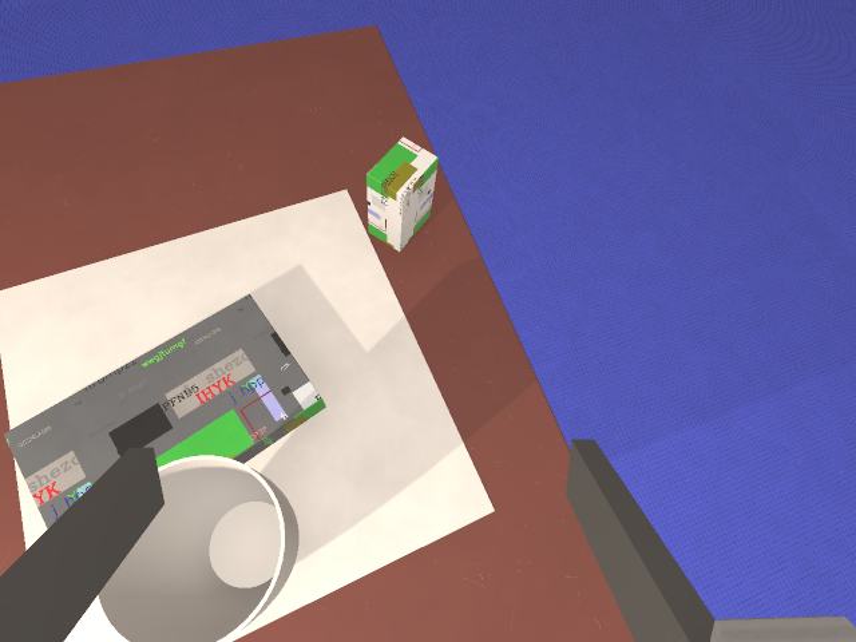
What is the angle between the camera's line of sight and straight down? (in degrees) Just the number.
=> 24
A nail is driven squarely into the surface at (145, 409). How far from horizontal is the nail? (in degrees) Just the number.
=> 90
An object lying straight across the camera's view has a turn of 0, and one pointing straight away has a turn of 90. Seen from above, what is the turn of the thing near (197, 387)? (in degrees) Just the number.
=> 38
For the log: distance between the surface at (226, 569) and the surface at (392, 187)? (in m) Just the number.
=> 0.331
